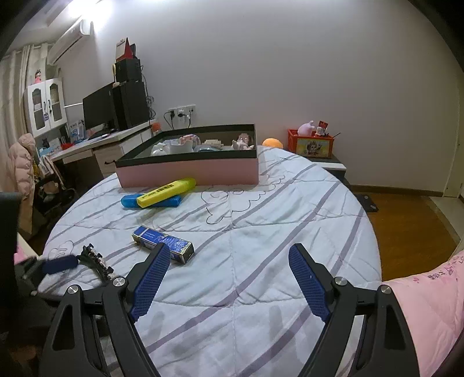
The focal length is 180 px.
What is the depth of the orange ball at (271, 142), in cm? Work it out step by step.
True span ≈ 13.3 cm
Endpoints: (263, 141), (283, 145)
Span in the image = √((283 - 263)² + (145 - 141)²) = 20 px
Depth = focal length × true span / span in the image = 180 × 13.3 / 20 = 119.7 cm
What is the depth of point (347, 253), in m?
0.151
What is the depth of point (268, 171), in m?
0.323
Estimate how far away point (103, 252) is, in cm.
18.0
